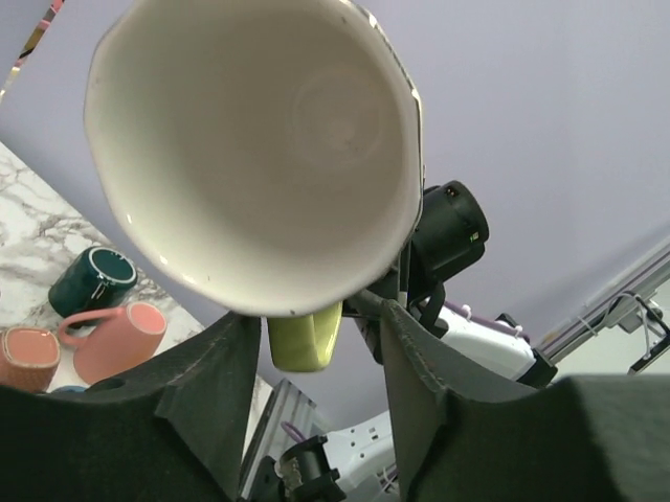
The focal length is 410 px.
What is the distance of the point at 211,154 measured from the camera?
0.12m

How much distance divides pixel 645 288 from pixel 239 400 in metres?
0.81

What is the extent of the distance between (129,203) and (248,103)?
46 millimetres

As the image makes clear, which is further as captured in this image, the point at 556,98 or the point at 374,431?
the point at 556,98

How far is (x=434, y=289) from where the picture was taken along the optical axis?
34.5 cm

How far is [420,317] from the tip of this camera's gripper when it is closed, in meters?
0.23

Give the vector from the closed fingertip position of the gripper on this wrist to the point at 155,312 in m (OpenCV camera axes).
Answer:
(-0.240, 0.057, 0.402)

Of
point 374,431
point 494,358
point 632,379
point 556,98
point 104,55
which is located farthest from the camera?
point 556,98

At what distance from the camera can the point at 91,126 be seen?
9.7cm

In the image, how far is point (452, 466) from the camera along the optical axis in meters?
0.06

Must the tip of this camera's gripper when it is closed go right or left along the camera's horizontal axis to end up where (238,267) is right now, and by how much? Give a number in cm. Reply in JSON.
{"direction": "left", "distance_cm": 2.1}

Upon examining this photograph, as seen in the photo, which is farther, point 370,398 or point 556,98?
point 370,398

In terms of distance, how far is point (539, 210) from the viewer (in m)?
0.72

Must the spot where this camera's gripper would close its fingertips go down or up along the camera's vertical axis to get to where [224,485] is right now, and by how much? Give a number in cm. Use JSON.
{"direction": "down", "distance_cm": 3.7}

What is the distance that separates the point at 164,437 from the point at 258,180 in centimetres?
8.3

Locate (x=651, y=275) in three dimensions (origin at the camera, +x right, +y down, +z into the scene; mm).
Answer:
(538, 33, 696)

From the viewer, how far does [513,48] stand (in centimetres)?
65.1

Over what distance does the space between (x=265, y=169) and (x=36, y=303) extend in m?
0.58

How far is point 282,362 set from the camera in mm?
144

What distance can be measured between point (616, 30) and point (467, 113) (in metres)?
0.25

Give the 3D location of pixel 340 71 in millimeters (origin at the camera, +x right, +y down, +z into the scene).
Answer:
(1, -54, 119)

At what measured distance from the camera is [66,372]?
1.675ft

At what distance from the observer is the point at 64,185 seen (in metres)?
0.77

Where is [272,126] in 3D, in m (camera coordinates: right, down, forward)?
(-0.021, -0.041, 0.130)

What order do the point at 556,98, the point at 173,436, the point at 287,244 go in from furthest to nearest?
1. the point at 556,98
2. the point at 287,244
3. the point at 173,436

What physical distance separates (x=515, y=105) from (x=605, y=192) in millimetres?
219
